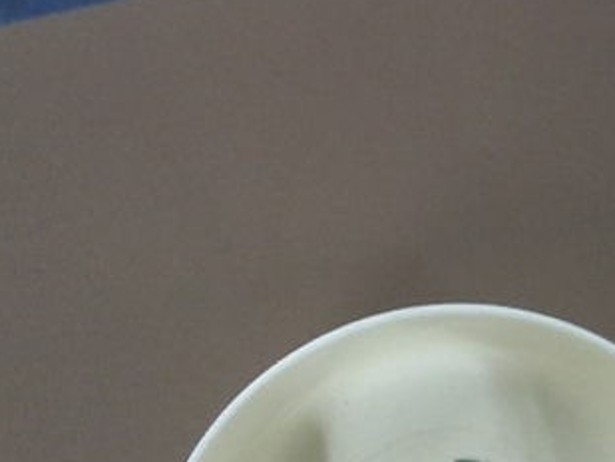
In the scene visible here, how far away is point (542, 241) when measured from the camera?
0.22m

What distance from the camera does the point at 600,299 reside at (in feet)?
0.70

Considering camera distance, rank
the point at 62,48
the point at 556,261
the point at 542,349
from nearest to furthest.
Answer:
the point at 542,349
the point at 556,261
the point at 62,48

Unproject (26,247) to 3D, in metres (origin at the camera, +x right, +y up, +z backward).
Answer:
(-0.069, -0.004, -0.235)

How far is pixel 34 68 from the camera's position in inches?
9.39

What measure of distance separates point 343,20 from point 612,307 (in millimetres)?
95

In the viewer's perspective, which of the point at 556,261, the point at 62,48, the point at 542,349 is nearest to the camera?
the point at 542,349

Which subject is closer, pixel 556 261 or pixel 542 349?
pixel 542 349

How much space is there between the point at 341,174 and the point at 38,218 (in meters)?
0.07

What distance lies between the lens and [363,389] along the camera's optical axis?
0.687 feet

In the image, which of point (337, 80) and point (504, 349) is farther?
point (337, 80)

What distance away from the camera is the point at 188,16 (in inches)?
9.21

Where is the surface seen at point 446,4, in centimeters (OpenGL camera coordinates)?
(3.4, 5.5, -22.5)

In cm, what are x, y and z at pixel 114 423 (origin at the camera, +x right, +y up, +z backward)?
(-4.6, -4.7, -22.9)

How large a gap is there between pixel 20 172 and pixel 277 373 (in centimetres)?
9.1

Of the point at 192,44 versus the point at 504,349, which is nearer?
the point at 504,349

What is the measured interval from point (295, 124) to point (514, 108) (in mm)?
53

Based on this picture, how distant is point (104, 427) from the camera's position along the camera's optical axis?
229 mm

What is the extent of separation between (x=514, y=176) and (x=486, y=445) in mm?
64

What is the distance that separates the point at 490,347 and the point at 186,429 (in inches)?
3.05

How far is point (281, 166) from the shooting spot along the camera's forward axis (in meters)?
0.23

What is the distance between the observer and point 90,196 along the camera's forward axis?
23.4cm

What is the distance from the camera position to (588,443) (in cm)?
20.0
